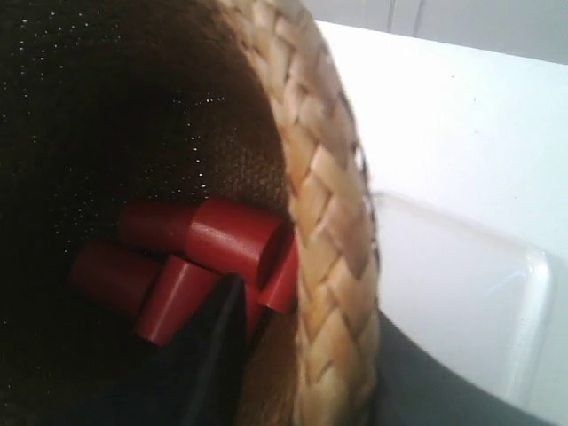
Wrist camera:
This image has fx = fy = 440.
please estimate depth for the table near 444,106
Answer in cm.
Maybe 52.5 centimetres.

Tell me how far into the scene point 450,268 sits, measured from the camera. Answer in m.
Close to 0.424 metres.

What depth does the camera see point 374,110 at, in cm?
The camera is 52.9 centimetres from point 374,110.

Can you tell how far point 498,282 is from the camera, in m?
0.415 metres, roughly.

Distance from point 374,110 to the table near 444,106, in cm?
I'd say 8.1 centimetres.

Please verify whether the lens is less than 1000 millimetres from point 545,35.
yes

